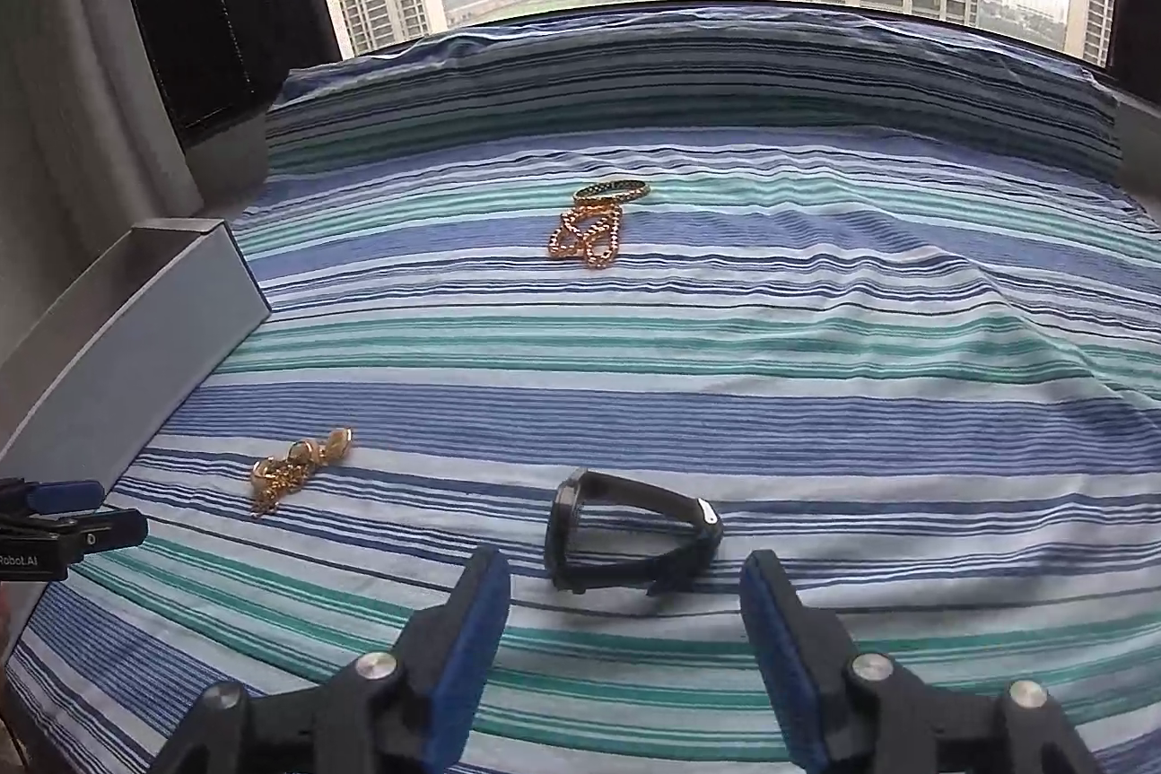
Q: Hit the striped cloth at (937,372) sideways toward the nearest side edge of the frame. Which way is that, left or right?
A: right
Q: In standard image coordinates, is the x value of the striped cloth at (937,372) less than half the image width?
A: no
